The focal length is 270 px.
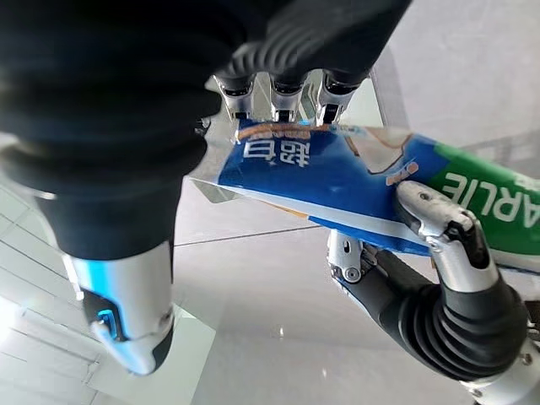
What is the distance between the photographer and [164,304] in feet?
0.274

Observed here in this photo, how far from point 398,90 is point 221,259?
824 millimetres

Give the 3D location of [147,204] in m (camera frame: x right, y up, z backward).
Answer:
(-0.025, 0.003, -0.062)

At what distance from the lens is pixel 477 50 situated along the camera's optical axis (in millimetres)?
455

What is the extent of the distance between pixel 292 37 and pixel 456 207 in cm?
10.3

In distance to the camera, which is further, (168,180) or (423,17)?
(423,17)

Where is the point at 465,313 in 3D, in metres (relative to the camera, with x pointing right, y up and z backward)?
(0.105, -0.049, -0.132)

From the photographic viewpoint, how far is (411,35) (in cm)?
46.8

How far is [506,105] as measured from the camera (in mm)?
505

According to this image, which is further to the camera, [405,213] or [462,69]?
[462,69]

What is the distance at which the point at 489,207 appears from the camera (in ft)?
0.448

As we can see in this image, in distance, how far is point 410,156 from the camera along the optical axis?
0.475ft

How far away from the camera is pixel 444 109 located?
54.6 cm

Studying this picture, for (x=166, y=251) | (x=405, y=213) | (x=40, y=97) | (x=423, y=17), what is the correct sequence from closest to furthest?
(x=40, y=97) → (x=166, y=251) → (x=405, y=213) → (x=423, y=17)

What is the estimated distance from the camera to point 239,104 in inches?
5.78

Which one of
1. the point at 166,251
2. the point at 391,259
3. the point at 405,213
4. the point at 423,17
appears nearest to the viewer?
the point at 166,251

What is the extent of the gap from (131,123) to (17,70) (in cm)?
1.8

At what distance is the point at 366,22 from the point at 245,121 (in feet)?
0.303

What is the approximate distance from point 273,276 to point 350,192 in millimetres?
965

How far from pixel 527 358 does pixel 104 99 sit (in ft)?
0.826

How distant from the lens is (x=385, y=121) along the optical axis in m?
0.594

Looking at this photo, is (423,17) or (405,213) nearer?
(405,213)

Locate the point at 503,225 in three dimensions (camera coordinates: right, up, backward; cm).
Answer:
(12.8, -0.5, -13.5)
